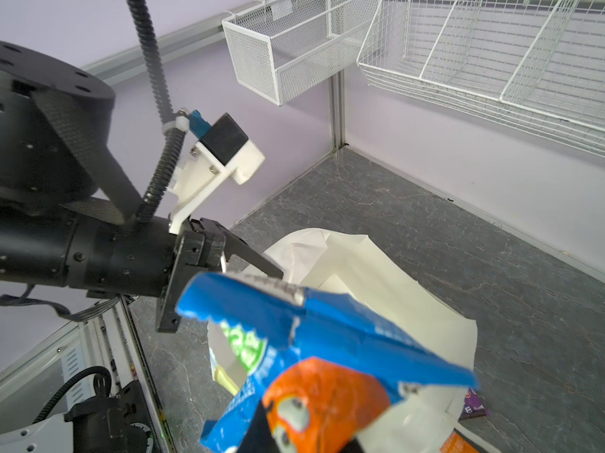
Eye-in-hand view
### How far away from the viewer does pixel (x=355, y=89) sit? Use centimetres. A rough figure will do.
Somewhere near 69 centimetres.

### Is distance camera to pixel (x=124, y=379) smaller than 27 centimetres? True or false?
false

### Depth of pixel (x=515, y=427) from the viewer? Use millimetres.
371 millimetres or so.

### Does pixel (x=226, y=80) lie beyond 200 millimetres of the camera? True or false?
true

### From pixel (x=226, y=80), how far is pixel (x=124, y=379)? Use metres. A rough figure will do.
About 0.58 metres, straight-line.

